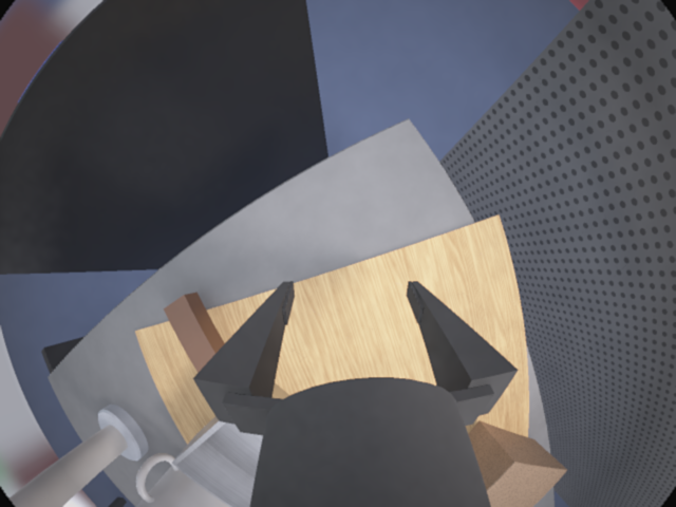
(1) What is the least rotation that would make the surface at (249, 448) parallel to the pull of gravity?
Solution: 90°
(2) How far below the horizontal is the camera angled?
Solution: 88°
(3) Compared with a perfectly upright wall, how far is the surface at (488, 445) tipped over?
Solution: 0°
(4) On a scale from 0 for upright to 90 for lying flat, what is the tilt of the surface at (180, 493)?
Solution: 0°
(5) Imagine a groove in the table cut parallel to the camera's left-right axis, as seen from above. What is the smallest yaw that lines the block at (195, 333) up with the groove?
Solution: 60°
